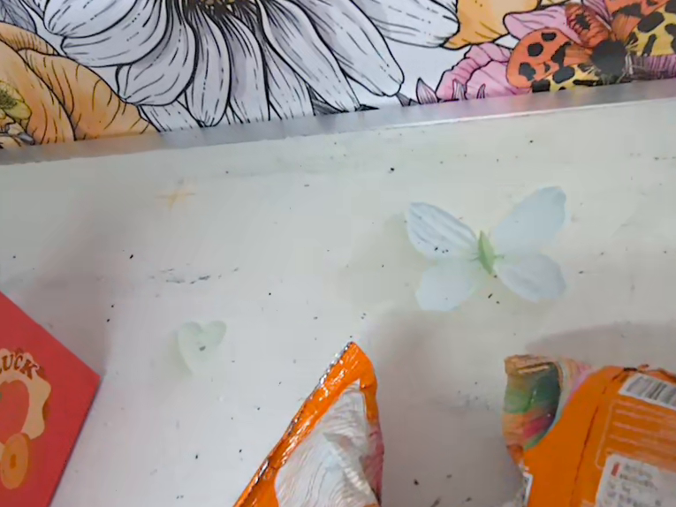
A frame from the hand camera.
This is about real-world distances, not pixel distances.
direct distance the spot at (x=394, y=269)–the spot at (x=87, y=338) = 21 centimetres
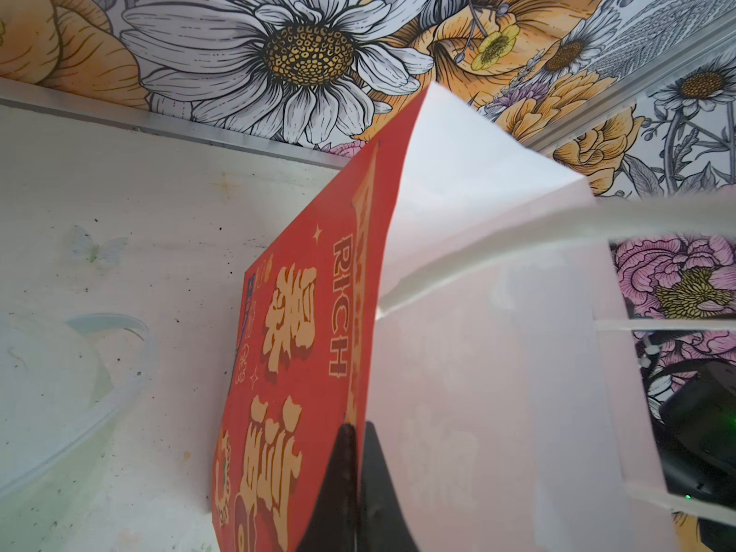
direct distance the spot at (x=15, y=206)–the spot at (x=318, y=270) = 29 centimetres
